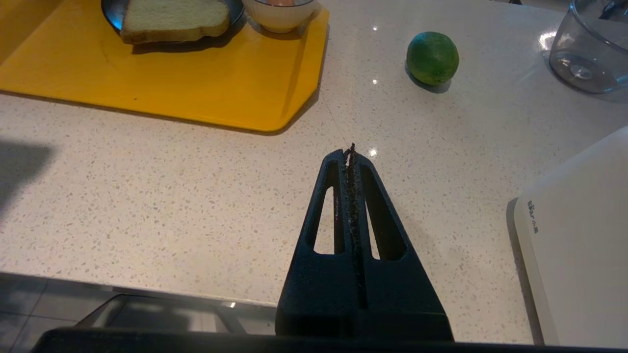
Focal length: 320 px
Estimate the distance that separates the white appliance located at (578,235) and the surface at (170,287).
(A) 169 mm
(B) 81 mm
(C) 350 mm
(C)
How far is the surface at (491,283) away from the surface at (574,276)?
(A) 130 mm
(B) 74 mm
(C) 42 mm
(B)
distance from camera to the surface at (428,78)?
(A) 832 mm
(B) 1619 mm
(C) 428 mm
(D) 3149 mm
(C)
How far back from the lens is the surface at (434,233)?
(A) 82 mm
(B) 336 mm
(C) 131 mm
(D) 210 mm
(B)
How far is the white appliance located at (578,235) from where the picture was taken?
(A) 402 mm
(B) 257 mm
(B)
Could you estimate how far the surface at (136,113) is from the camera?
(A) 177 mm
(B) 375 mm
(B)
